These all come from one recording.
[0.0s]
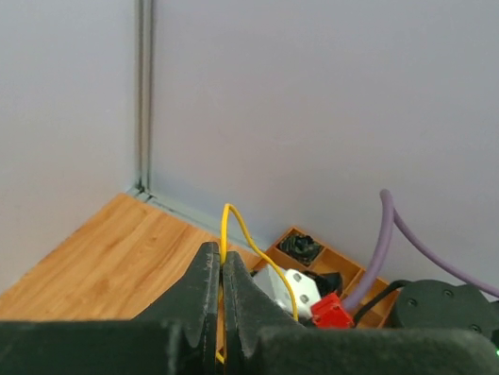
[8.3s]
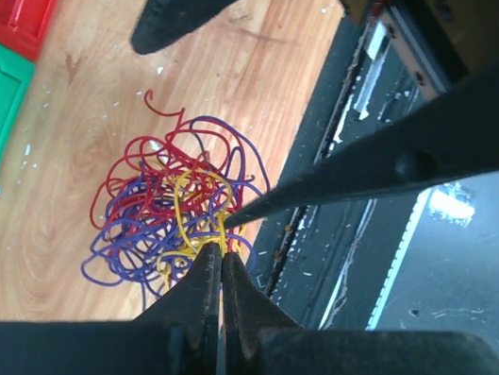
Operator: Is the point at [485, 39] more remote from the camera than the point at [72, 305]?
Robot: No.
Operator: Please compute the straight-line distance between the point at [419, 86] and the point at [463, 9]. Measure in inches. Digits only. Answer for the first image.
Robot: 4.7
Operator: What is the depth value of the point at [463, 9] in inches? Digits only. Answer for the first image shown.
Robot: 23.2
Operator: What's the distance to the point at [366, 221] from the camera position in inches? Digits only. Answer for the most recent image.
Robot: 16.6
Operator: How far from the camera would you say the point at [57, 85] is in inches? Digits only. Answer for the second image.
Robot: 12.5
